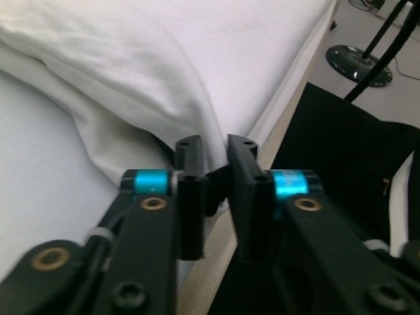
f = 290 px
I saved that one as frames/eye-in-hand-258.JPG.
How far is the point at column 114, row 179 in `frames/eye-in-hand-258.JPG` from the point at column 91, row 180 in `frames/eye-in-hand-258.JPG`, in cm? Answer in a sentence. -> A string stretched from the point at column 114, row 179 in `frames/eye-in-hand-258.JPG` to the point at column 91, row 180 in `frames/eye-in-hand-258.JPG` would measure 1.4 centimetres.
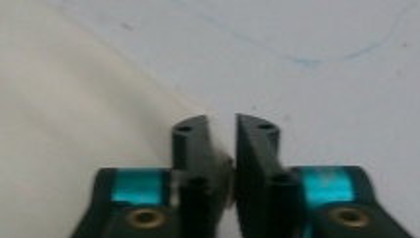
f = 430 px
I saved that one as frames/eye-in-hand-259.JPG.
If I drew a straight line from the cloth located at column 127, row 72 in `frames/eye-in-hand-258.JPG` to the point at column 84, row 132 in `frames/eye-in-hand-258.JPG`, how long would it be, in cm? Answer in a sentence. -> The cloth located at column 127, row 72 in `frames/eye-in-hand-258.JPG` and the point at column 84, row 132 in `frames/eye-in-hand-258.JPG` are 3.1 centimetres apart.
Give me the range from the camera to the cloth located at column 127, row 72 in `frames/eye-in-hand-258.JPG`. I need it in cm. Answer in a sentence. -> Looking through the camera, the cloth located at column 127, row 72 in `frames/eye-in-hand-258.JPG` is about 11.8 centimetres away.
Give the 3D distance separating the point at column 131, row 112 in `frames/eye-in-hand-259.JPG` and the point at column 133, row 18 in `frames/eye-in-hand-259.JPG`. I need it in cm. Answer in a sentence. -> The actual distance between the point at column 131, row 112 in `frames/eye-in-hand-259.JPG` and the point at column 133, row 18 in `frames/eye-in-hand-259.JPG` is close to 5.5 centimetres.
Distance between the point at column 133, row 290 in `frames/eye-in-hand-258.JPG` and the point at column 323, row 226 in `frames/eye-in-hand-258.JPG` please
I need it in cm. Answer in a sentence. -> The real-world distance between the point at column 133, row 290 in `frames/eye-in-hand-258.JPG` and the point at column 323, row 226 in `frames/eye-in-hand-258.JPG` is approximately 4.3 centimetres.
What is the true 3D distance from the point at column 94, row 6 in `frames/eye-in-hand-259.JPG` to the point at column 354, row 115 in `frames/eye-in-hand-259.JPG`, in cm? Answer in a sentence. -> distance from the point at column 94, row 6 in `frames/eye-in-hand-259.JPG` to the point at column 354, row 115 in `frames/eye-in-hand-259.JPG` is roughly 11.9 centimetres
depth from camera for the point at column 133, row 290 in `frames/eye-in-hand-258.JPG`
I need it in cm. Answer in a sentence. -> The picture puts the point at column 133, row 290 in `frames/eye-in-hand-258.JPG` at a depth of 4.7 centimetres.
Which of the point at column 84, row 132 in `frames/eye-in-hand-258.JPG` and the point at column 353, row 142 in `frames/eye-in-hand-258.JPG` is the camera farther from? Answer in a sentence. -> Between the point at column 353, row 142 in `frames/eye-in-hand-258.JPG` and the point at column 84, row 132 in `frames/eye-in-hand-258.JPG`, the one that lies farther from the camera is the point at column 353, row 142 in `frames/eye-in-hand-258.JPG`.
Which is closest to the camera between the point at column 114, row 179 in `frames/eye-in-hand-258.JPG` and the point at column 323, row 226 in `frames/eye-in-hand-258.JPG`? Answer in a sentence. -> Depth-wise, of the point at column 114, row 179 in `frames/eye-in-hand-258.JPG` and the point at column 323, row 226 in `frames/eye-in-hand-258.JPG`, the nearer is the point at column 323, row 226 in `frames/eye-in-hand-258.JPG`.
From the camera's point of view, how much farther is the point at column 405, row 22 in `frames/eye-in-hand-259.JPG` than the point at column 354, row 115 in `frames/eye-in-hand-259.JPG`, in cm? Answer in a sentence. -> The distance from the camera to the point at column 405, row 22 in `frames/eye-in-hand-259.JPG` minus the distance to the point at column 354, row 115 in `frames/eye-in-hand-259.JPG` comes out to 3.0 centimetres.
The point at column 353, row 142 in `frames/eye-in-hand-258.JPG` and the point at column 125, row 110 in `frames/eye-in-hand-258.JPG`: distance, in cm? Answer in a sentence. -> In the real scene, the point at column 353, row 142 in `frames/eye-in-hand-258.JPG` and the point at column 125, row 110 in `frames/eye-in-hand-258.JPG` are separated by 27.3 centimetres, point to point.
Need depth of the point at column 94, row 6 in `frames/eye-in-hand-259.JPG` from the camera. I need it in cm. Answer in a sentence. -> Relative to the camera, the point at column 94, row 6 in `frames/eye-in-hand-259.JPG` sits at a depth of 19.0 centimetres.
